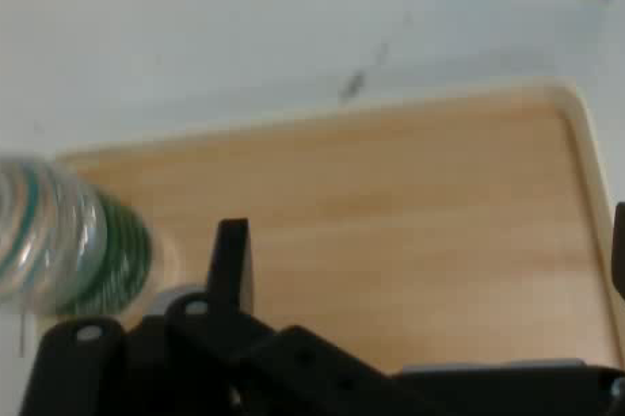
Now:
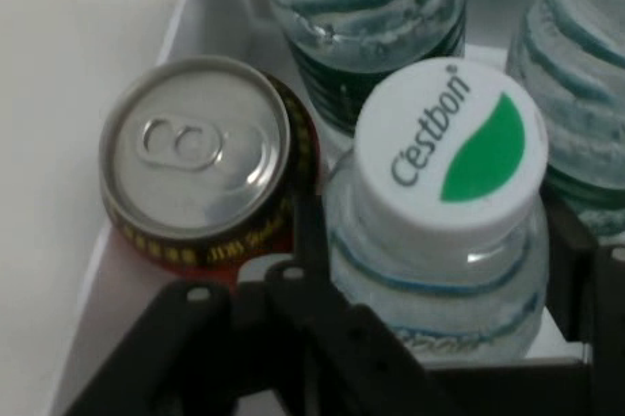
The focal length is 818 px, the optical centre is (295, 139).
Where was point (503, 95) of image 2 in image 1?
out of view
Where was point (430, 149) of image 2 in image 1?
out of view
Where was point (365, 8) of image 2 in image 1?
out of view
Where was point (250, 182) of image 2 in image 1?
out of view
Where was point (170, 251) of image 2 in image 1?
out of view
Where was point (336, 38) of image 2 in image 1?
out of view
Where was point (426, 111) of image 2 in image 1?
out of view
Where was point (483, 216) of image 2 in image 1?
out of view
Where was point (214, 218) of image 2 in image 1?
out of view
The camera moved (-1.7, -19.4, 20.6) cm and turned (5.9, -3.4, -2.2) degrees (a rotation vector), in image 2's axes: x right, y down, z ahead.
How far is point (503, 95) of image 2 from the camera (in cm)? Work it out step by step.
Match in image 1: out of view, so can't triangulate
Depth by eye: about 15.1 cm
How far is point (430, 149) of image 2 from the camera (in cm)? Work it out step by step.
Match in image 1: out of view, so can't triangulate
Depth by eye: about 14.7 cm
